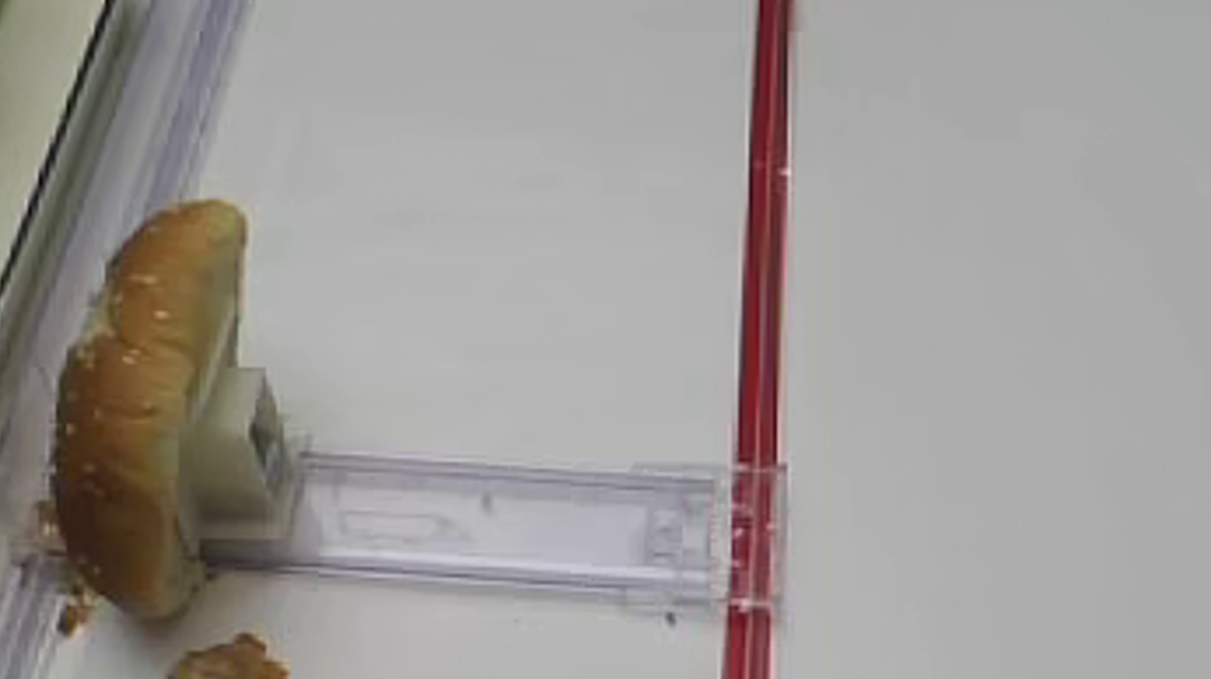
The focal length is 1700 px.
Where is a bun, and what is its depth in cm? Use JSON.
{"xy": [162, 330], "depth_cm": 33.6}
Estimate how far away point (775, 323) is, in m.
0.437
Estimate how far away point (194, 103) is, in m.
0.485
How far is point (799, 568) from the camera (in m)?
0.395
